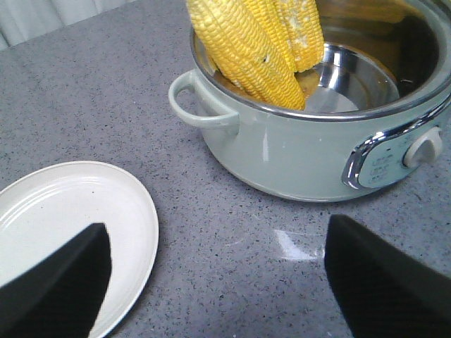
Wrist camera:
Prompt: Nudging the pot at pixel (373, 120) so it sits nearer the image's vertical centre line means moving it which way, right or left?
[A] right [B] left
Response: [B]

Prompt: If a marble started at the white plate at pixel (52, 203) and rolled straight toward the left edge of the photo, would it cross the photo's centre line?
[A] yes [B] no
Response: [B]

